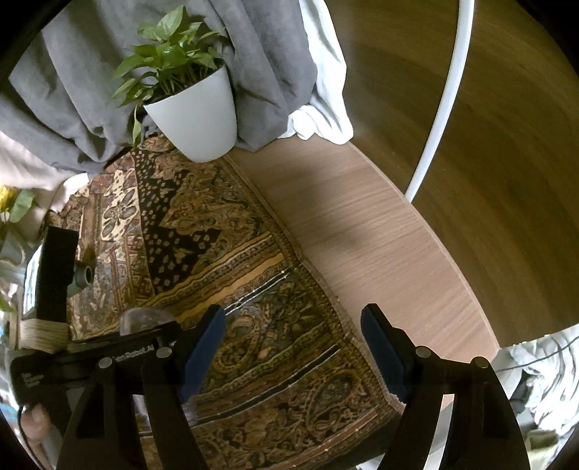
1. Where along the depth axis is the round wooden table @ (366, 231), counting from the camera?
about 260 millimeters
2. Where along the depth axis is the spot at pixel (150, 140), counting from the camera?
about 377 millimeters
3. Where along the depth axis is the spot at pixel (432, 372), counting from the camera?
about 56 millimeters
4. Where along the depth axis is the spot at pixel (370, 244), counting from the camera?
about 252 millimeters
5. Where along the depth axis is the spot at pixel (116, 193), counting from the camera?
about 358 millimeters
6. Where along the depth axis is the spot at pixel (456, 154), counting from the camera?
about 167 millimeters
7. Would you say the spot at pixel (336, 221) lies more than 500 millimeters from where the camera is?
nope
8. Estimate the distance from the camera to the spot at pixel (366, 67).
about 209 millimeters
